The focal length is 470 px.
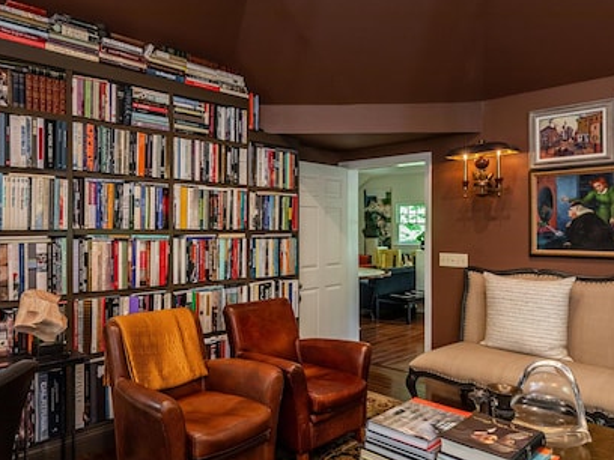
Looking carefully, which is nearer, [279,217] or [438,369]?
[438,369]

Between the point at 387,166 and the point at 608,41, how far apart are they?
202 cm

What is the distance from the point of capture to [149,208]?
10.0 feet

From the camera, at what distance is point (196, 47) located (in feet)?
11.1

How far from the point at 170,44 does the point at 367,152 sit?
2.26m

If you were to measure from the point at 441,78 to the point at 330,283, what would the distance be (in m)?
2.13

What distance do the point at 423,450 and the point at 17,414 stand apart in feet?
4.25

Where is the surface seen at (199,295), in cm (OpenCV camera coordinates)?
(-79, 48, 334)

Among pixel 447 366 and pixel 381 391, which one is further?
pixel 381 391

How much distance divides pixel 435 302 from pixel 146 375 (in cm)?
269

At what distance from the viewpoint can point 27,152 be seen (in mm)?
2460

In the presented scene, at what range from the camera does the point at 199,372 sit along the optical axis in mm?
2666

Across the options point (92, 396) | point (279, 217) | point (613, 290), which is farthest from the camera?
point (279, 217)

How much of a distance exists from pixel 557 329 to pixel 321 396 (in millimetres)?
1730

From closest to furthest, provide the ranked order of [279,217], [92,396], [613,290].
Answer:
[92,396]
[613,290]
[279,217]

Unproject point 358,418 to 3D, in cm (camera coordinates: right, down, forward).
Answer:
(31, 118, 297)

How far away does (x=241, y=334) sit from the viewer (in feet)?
9.95

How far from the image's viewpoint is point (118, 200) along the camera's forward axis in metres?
2.88

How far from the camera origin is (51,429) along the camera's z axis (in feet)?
8.34

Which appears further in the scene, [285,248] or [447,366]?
[285,248]

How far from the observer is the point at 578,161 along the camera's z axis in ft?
11.7

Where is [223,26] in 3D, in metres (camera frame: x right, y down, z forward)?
(-0.62, -1.48, 3.36)

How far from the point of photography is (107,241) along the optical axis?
2822 mm
